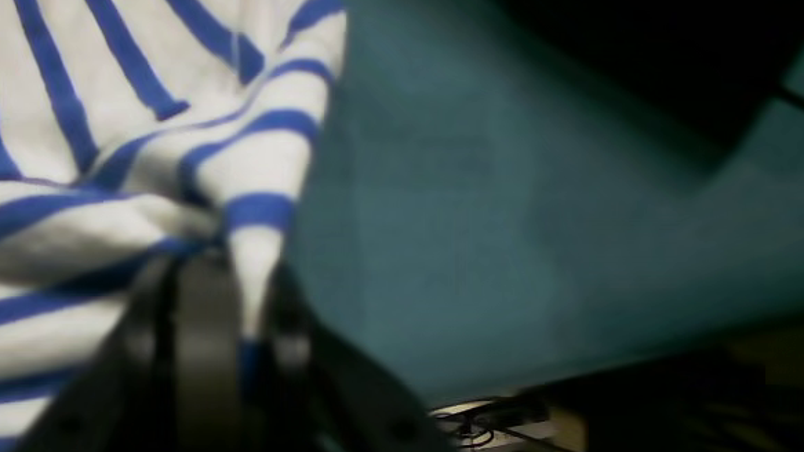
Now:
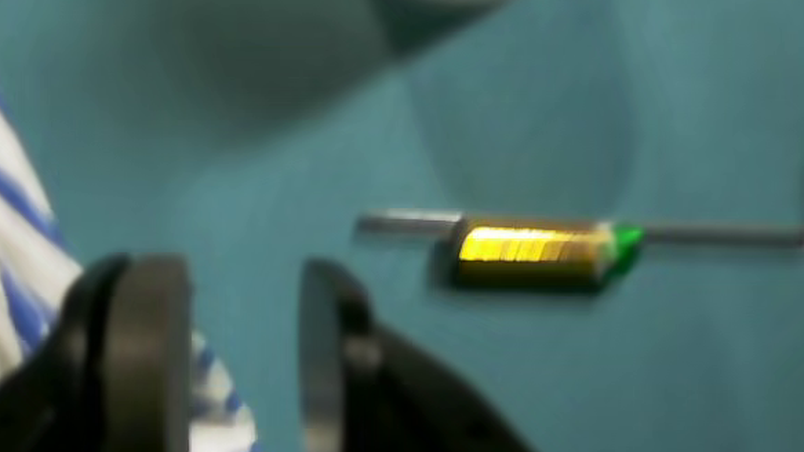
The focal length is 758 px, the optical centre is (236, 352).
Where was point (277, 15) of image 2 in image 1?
out of view
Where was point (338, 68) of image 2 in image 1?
out of view
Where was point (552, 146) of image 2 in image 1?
out of view
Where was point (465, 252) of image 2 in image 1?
out of view
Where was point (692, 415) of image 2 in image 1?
out of view
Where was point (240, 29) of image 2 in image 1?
out of view
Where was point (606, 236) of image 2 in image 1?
out of view
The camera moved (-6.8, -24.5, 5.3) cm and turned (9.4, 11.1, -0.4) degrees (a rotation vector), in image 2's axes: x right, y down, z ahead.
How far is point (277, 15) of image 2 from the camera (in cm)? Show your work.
Same point in image 1: out of view, so can't triangulate
Estimated depth ~ 21.3 cm
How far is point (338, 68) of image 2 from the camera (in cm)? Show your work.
Same point in image 1: out of view, so can't triangulate
Estimated depth ~ 21.4 cm
